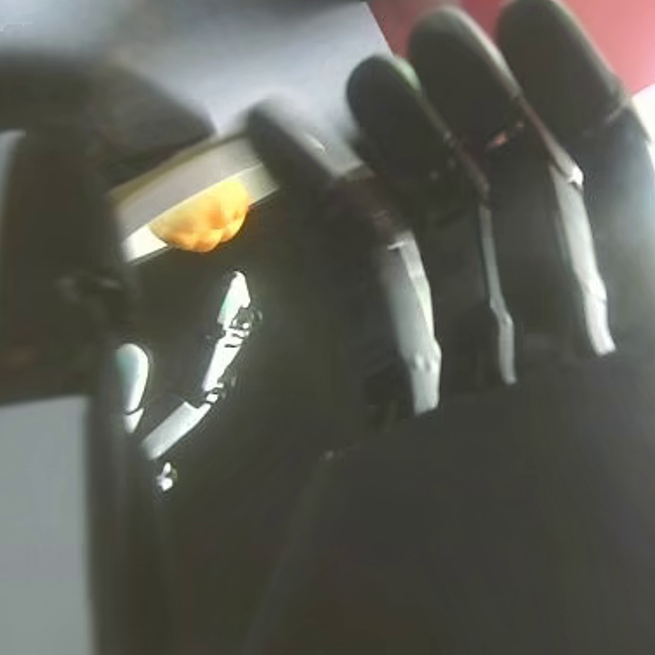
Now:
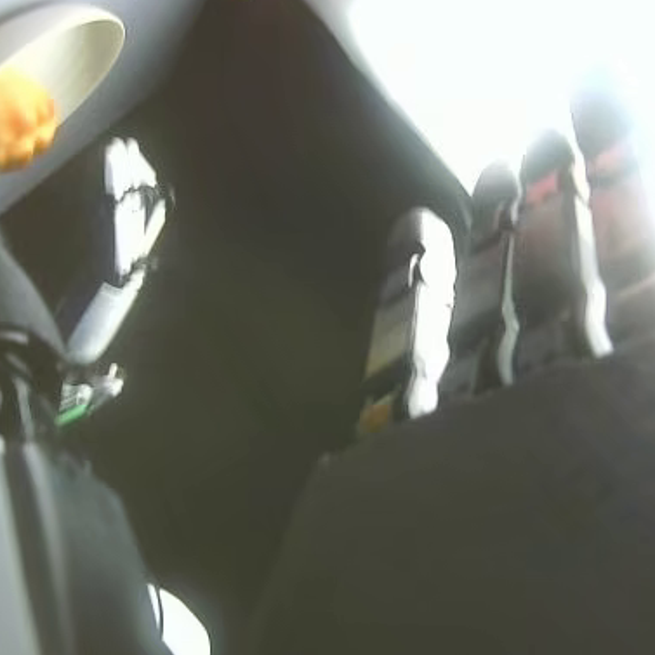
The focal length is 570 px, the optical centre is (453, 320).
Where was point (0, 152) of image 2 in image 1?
[194, 236]
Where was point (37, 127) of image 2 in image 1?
[230, 223]
